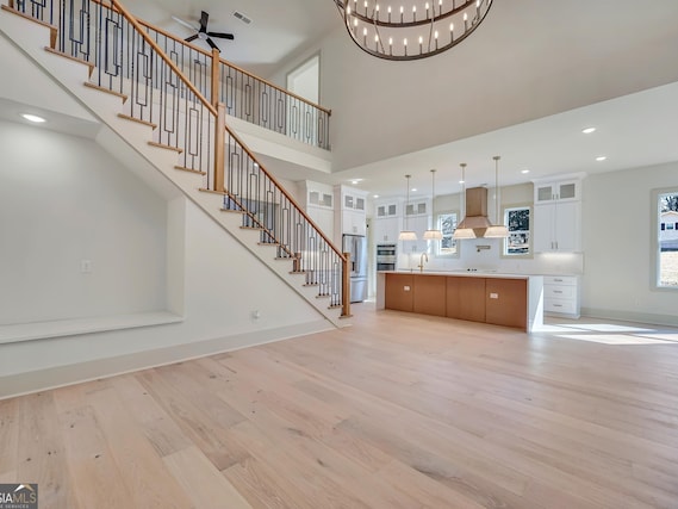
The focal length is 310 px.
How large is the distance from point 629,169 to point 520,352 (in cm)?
473

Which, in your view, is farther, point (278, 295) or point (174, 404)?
point (278, 295)

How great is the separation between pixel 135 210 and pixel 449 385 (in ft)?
13.2

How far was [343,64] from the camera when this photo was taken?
6.05m

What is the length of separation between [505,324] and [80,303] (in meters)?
5.89

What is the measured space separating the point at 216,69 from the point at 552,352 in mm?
5448

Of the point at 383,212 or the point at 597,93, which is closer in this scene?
the point at 597,93

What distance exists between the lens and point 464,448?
1.84 meters

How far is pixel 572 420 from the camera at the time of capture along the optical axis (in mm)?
2156

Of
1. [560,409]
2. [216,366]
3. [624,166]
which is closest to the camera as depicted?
[560,409]

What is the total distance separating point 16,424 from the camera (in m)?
2.10

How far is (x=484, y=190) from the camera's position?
6.99 m

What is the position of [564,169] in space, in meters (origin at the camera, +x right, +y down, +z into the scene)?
(4.29, -1.61, 5.87)

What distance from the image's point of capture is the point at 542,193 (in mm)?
6589

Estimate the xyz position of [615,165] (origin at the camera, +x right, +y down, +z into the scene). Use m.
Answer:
(4.98, -1.61, 5.53)

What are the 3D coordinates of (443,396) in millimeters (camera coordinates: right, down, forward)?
(861, 1162, 2539)

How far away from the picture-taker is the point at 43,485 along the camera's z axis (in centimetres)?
155

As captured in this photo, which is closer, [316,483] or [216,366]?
[316,483]

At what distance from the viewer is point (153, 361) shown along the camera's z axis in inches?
126

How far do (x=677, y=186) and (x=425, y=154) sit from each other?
445 centimetres

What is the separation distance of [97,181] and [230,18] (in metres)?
4.28

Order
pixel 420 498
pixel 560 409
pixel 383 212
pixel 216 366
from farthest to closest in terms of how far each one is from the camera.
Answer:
1. pixel 383 212
2. pixel 216 366
3. pixel 560 409
4. pixel 420 498

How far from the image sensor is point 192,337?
349 cm
